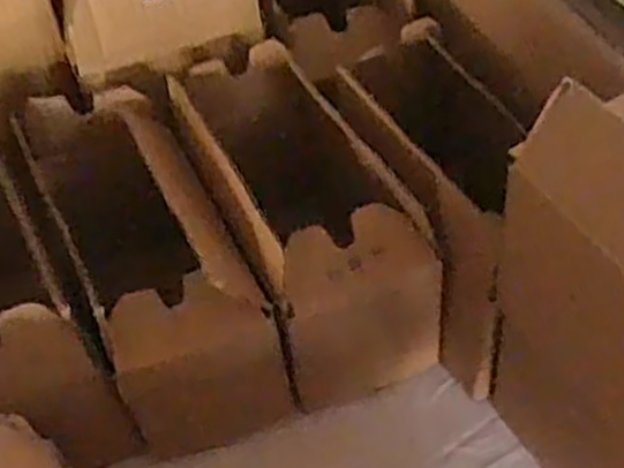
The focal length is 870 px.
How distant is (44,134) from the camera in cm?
55.6

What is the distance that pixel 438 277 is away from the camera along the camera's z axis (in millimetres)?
515

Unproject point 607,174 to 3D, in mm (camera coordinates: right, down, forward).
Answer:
(115, -23, 343)

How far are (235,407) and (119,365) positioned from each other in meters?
0.094

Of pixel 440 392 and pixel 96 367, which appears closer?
pixel 96 367

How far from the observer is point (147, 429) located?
0.513m

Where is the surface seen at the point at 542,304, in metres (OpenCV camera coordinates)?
(0.114, 0.035, 0.434)

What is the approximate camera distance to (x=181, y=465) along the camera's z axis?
54.2 cm

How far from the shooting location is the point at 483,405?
0.572 metres

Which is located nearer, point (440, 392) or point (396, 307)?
point (396, 307)

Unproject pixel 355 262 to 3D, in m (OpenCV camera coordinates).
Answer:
(0.025, 0.016, 0.497)

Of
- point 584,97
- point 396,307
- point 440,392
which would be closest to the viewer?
point 584,97

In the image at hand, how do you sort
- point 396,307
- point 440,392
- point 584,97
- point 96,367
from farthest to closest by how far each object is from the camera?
1. point 440,392
2. point 396,307
3. point 96,367
4. point 584,97

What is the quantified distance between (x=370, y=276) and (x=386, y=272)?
0.033ft

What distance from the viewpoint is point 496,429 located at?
0.560 meters

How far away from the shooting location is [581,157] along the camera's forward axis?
1.151 ft

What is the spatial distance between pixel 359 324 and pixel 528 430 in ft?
0.416

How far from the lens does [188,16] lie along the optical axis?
0.557m

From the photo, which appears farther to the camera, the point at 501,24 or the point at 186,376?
the point at 501,24

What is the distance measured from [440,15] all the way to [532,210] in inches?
9.65

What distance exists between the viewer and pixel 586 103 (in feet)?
1.132

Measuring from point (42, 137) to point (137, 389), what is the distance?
7.11 inches

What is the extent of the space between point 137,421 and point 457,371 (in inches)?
8.21
